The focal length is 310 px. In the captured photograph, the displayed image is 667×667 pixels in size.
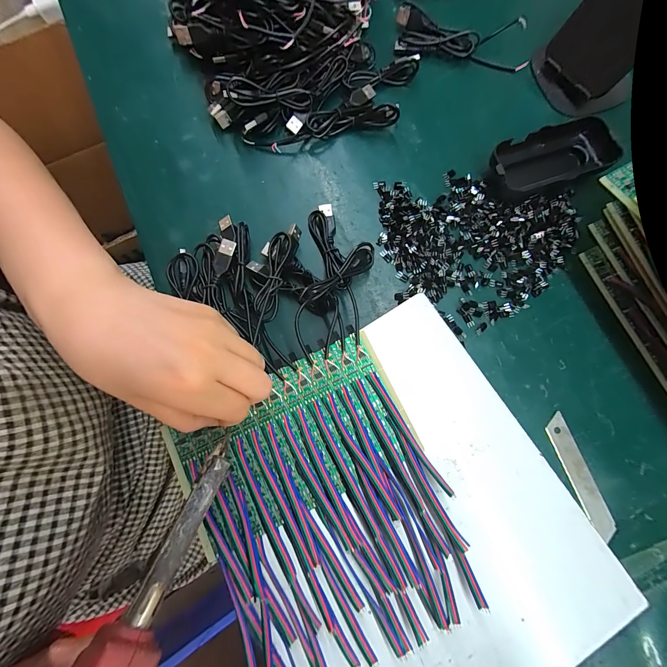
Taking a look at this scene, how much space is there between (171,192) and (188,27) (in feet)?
0.47

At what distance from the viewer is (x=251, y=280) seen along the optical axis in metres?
0.28

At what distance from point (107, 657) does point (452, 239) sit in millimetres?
342

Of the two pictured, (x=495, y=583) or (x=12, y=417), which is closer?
(x=12, y=417)

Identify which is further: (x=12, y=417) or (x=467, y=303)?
(x=467, y=303)

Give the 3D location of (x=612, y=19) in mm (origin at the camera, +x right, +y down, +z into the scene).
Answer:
(248, -279, 277)

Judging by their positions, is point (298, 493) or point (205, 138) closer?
point (298, 493)

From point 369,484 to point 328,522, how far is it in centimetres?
3.7

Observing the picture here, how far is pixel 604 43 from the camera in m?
0.29

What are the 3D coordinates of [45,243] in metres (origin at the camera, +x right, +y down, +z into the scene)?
(-0.166, -0.052, 0.180)

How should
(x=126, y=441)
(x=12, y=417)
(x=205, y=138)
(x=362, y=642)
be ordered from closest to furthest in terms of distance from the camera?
(x=12, y=417) → (x=362, y=642) → (x=126, y=441) → (x=205, y=138)

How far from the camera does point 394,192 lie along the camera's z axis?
294 millimetres

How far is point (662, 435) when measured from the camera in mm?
256

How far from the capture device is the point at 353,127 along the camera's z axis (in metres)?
0.31

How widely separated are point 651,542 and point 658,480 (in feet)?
0.16

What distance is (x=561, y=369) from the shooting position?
10.57 inches

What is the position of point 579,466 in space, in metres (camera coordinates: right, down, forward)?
(0.200, 0.108, 0.253)

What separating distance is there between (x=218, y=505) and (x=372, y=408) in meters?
0.13

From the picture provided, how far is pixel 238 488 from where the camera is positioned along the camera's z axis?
0.22m

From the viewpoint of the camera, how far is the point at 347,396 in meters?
0.23

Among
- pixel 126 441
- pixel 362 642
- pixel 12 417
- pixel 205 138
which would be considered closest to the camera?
pixel 12 417

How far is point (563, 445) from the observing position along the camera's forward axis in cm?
25.7

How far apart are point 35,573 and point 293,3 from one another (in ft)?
1.48
